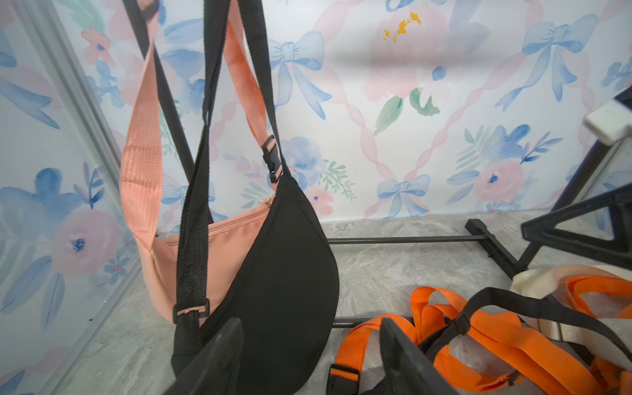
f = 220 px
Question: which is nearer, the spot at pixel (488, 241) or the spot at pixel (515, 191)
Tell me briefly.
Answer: The spot at pixel (488, 241).

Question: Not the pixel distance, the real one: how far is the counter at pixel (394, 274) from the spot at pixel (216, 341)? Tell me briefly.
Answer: Approximately 44.2 cm.

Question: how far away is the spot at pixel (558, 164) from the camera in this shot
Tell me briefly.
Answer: Roughly 59.9 cm.

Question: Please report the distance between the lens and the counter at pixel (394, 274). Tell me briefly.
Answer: Estimated at 45.7 cm.

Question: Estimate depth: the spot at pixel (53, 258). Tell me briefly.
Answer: Roughly 37.4 cm.

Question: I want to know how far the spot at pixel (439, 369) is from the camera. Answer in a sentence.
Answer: It's 30.1 cm away.

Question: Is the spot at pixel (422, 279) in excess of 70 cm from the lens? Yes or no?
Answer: no

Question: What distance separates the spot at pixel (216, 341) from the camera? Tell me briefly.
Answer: Roughly 7.7 cm from the viewpoint.

